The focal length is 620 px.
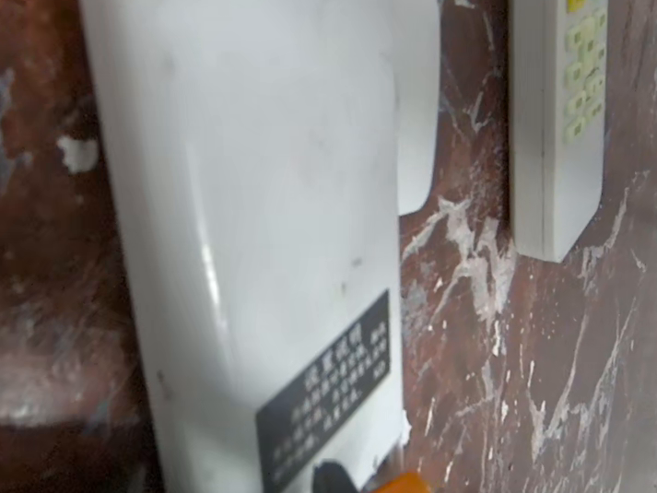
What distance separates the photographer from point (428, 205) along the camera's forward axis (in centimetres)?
17.2

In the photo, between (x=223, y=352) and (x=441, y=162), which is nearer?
(x=223, y=352)

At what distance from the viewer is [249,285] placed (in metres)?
0.09

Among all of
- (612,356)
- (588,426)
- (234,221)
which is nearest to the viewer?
(234,221)

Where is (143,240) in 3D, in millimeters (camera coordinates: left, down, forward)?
(24, -1, 79)

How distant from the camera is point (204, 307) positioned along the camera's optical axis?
8.3 cm

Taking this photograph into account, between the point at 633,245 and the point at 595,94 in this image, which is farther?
the point at 633,245

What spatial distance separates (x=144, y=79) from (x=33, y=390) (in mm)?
43

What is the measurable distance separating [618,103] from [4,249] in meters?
0.32

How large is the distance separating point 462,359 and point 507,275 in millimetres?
39

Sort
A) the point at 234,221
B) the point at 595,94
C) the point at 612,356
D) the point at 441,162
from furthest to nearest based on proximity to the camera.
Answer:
1. the point at 612,356
2. the point at 595,94
3. the point at 441,162
4. the point at 234,221

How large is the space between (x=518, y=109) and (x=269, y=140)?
0.13m

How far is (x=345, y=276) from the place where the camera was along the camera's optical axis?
107mm

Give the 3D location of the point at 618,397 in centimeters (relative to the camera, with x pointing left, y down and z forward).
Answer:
(-17.2, 8.2, 43.4)

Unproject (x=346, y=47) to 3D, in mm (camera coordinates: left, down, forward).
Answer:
(-2, -29, 95)

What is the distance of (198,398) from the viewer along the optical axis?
0.291 ft

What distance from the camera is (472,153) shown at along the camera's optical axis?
19.0 centimetres

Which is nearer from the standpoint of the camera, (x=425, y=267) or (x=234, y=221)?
(x=234, y=221)

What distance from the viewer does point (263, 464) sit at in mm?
100

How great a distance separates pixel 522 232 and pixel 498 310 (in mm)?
29

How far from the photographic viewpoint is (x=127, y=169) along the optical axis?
7.4 centimetres

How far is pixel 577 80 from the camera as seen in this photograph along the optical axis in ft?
0.66

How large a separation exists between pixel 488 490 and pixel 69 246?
207 millimetres
